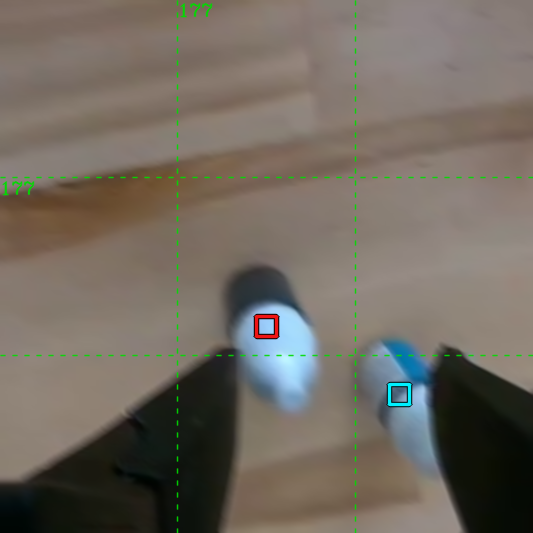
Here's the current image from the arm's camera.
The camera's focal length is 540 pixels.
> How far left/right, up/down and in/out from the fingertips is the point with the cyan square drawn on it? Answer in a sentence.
To bring the fingertips to the point with the cyan square drawn on it, the gripper must move 17 mm to the right, 18 mm down and 23 mm forward.
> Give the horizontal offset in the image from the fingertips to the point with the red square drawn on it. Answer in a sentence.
The side-to-side move that centers the gripper on the point with the red square drawn on it is 16 mm to the left.
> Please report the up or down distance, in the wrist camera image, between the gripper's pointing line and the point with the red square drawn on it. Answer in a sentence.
To line the gripper up with the point with the red square drawn on it in its own frame, it must move 8 mm up.
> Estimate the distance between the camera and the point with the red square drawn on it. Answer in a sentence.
Measured from the camera, the point with the red square drawn on it is 115 mm away.
